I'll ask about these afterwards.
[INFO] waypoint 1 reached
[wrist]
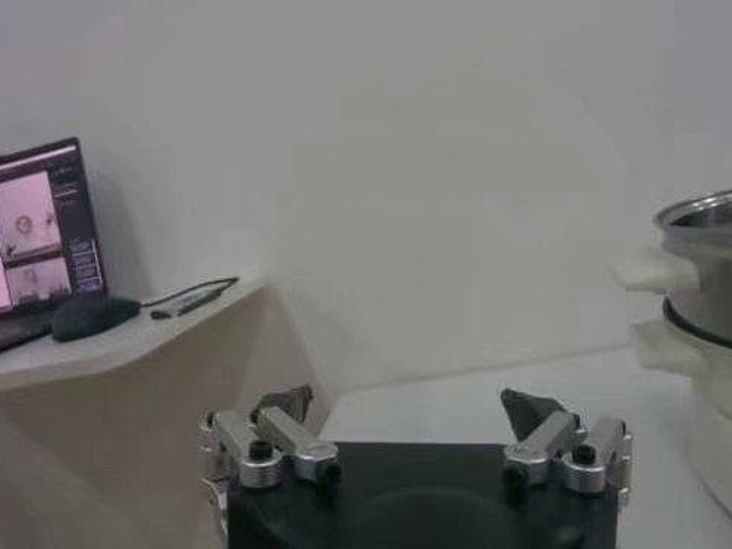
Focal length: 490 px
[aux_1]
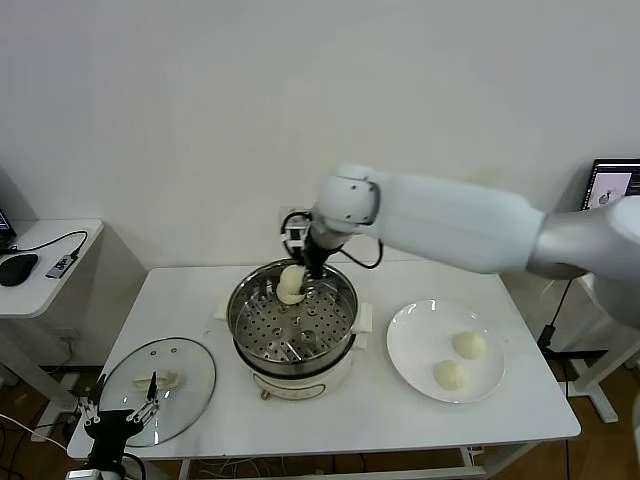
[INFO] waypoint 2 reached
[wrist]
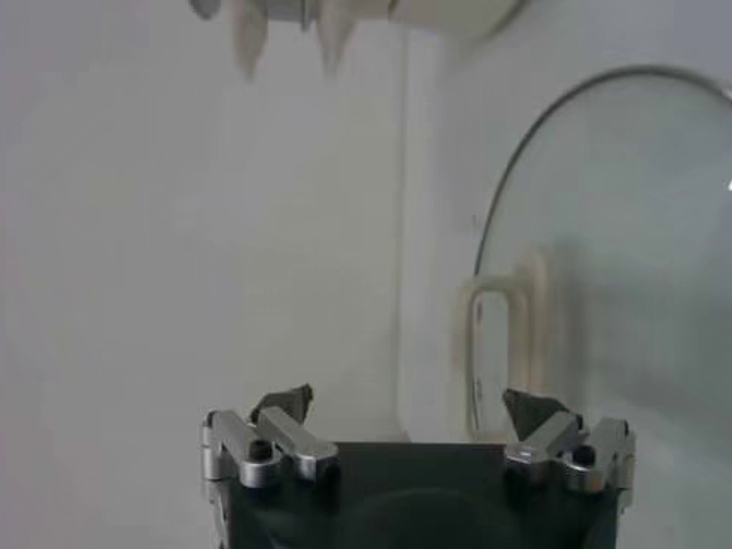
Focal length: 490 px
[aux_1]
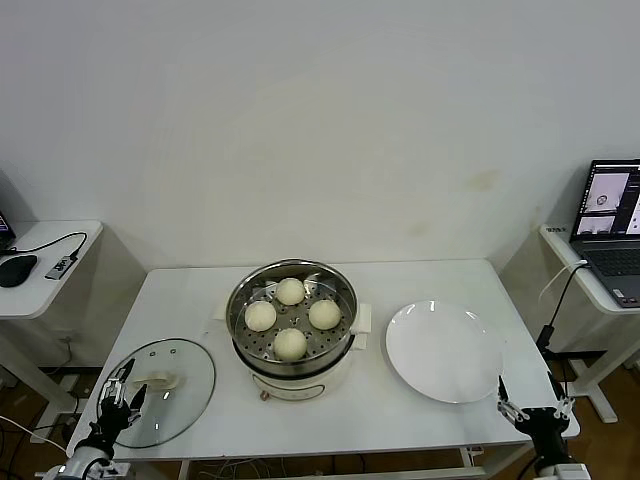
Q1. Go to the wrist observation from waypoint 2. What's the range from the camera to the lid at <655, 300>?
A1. Roughly 21.6 cm

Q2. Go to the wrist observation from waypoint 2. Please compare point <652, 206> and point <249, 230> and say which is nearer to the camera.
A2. Point <652, 206>

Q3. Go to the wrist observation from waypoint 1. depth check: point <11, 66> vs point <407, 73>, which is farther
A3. Point <11, 66>

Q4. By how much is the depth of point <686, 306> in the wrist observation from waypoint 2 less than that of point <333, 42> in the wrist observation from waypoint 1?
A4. 49.0 cm

